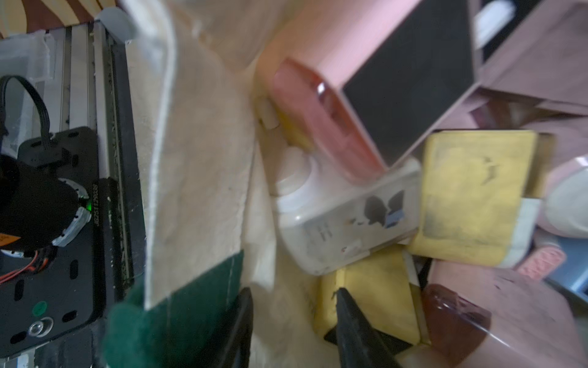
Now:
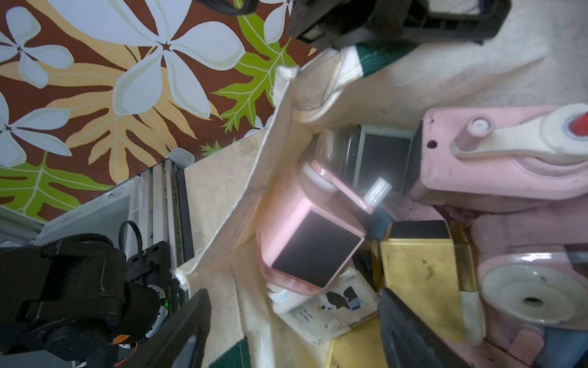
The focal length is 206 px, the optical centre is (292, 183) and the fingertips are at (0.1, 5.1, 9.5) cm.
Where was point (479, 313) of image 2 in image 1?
[532, 226]
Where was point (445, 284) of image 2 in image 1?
[505, 190]
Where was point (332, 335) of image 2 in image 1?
[344, 262]
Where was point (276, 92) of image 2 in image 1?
out of view
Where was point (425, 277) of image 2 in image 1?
[482, 181]
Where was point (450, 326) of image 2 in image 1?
[492, 243]
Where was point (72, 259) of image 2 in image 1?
out of view
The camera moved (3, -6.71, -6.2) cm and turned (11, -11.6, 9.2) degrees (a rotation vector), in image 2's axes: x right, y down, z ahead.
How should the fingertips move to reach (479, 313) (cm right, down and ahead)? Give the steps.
In image 1: (532, 226)
Lens distortion: small
With the camera's turn undone = (532, 226) rotated by (-11, 11.6, -9.2) degrees = (692, 232)
Parallax in x = 692 − 479 = 213 px
Pixels from centre = 692 − 292 = 400 px
Depth = (focal length × move right − pixels from centre × move ahead) ÷ parallax = (206 × 3 − 400 × (-6.2)) ÷ 213 = (618 − (-2480)) ÷ 213 = 3098 ÷ 213 = 14.5 cm
Right of the camera ≈ 13.1 cm
Down from the camera ≈ 8.5 cm
From the fingertips = (right, down, depth) − fingertips = (13.1, 8.5, 14.5) − (0.1, 5.1, 9.5) = (13.0, 3.4, 5.0) cm
Would the fingertips close on that exact spot? no
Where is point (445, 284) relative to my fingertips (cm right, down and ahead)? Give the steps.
In image 1: (505, 190)
Lens distortion: small
With the camera's turn undone = (505, 190) rotated by (-11, 11.6, -9.2) degrees = (620, 189)
Parallax in x = 620 − 445 = 175 px
Pixels from centre = 620 − 292 = 328 px
Depth = (focal length × move right − pixels from centre × move ahead) ÷ parallax = (206 × 3 − 328 × (-6.2)) ÷ 175 = (618 − (-2033.6)) ÷ 175 = 2651.6 ÷ 175 = 15.2 cm
Right of the camera ≈ 11.3 cm
Down from the camera ≈ 6.9 cm
From the fingertips = (right, down, depth) − fingertips = (11.3, 6.9, 15.2) − (0.1, 5.1, 9.5) = (11.2, 1.8, 5.7) cm
Would the fingertips close on that exact spot? no
